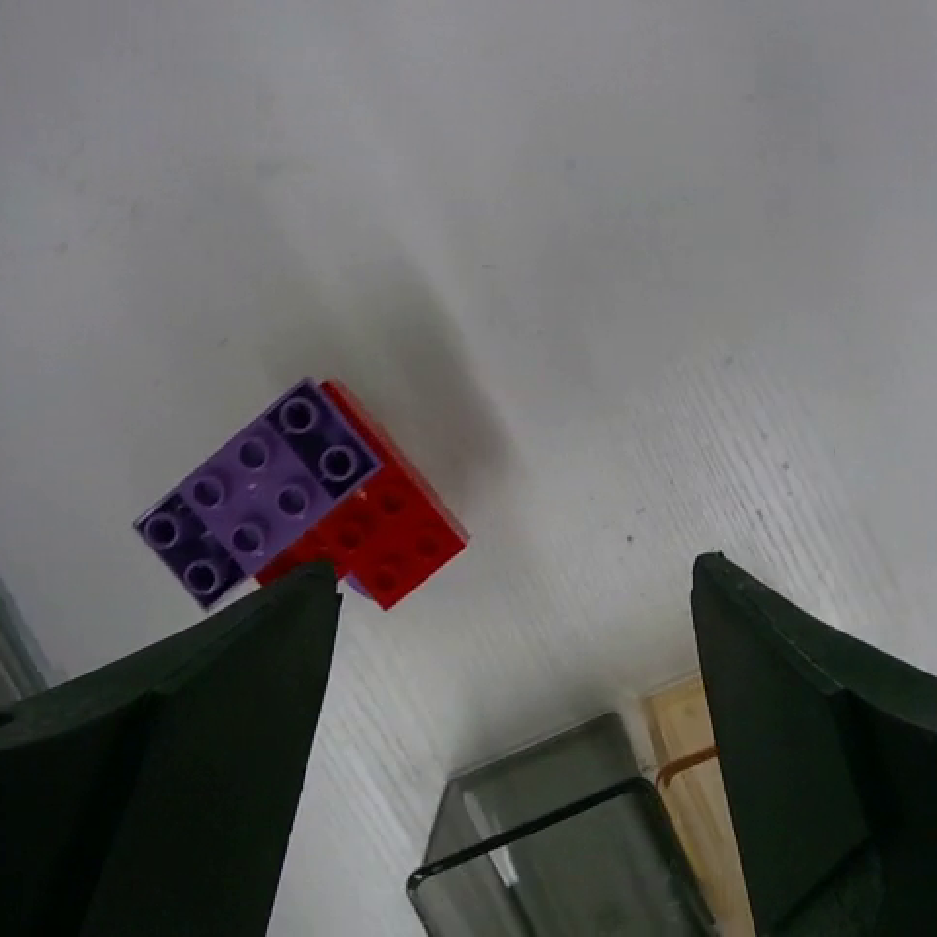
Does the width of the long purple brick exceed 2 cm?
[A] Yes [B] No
A
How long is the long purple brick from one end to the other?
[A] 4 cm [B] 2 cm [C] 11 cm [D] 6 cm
D
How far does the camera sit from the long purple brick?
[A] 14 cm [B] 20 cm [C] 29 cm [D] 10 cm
B
